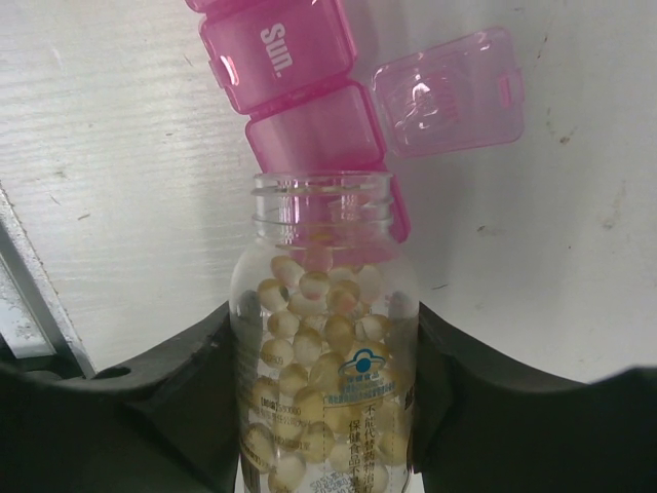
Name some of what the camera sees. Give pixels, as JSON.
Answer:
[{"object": "clear pill bottle", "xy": [323, 339]}]

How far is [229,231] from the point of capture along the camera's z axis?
0.160 m

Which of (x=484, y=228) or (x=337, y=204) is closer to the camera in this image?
(x=337, y=204)

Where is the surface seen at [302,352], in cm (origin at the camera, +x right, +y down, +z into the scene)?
(-0.6, 2.3, 9.0)

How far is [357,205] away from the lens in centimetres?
9.2

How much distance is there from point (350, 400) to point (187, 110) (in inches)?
4.36

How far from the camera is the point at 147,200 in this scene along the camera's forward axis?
0.154 meters

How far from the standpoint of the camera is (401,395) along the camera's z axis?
0.321ft

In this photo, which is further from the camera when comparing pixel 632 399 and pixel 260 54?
pixel 260 54

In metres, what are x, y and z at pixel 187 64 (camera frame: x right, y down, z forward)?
(-0.048, -0.062, 0.133)

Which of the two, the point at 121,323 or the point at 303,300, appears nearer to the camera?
the point at 303,300

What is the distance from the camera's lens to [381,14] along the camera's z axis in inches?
4.96

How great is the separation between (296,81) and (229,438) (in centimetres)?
9.9

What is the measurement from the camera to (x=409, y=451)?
107 mm

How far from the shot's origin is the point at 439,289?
17.0 centimetres

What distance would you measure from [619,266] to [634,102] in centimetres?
6.6

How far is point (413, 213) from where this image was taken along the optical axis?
155mm

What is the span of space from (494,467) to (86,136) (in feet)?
0.523
